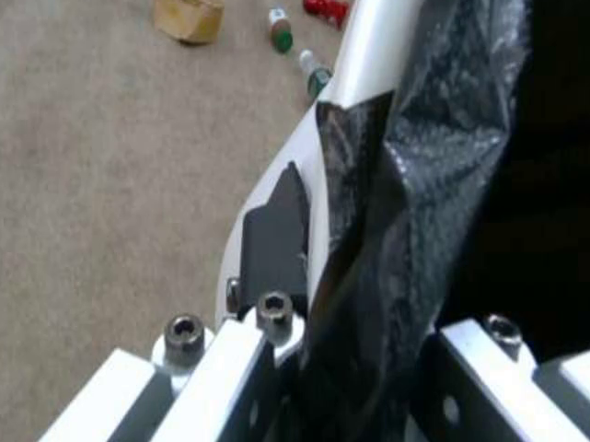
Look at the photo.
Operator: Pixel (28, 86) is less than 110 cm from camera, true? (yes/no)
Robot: yes
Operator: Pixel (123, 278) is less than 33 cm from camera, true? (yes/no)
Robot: no
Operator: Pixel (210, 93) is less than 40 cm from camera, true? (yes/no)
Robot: no
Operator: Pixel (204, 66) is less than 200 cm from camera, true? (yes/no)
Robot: yes
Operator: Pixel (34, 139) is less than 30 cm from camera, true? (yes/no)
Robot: no
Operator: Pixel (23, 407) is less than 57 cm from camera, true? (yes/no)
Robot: yes
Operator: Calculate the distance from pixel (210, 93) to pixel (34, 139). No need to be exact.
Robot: 32 cm
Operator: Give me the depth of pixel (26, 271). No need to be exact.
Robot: 52 cm
